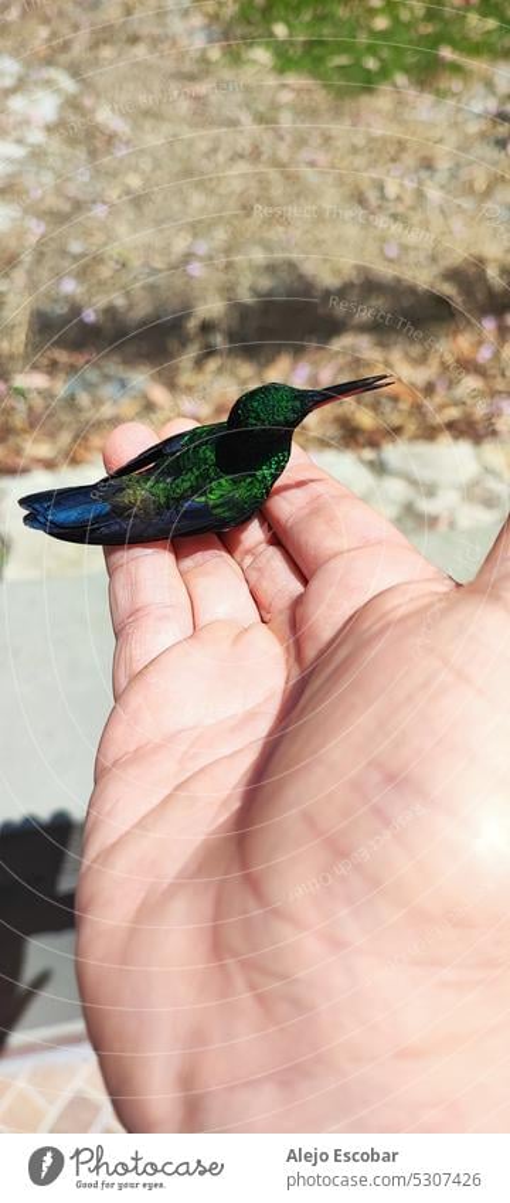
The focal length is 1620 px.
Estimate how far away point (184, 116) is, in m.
0.622
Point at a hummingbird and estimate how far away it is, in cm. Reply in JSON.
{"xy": [190, 472], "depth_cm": 42.0}
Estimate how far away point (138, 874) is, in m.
0.375
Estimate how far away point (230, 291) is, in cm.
61.5
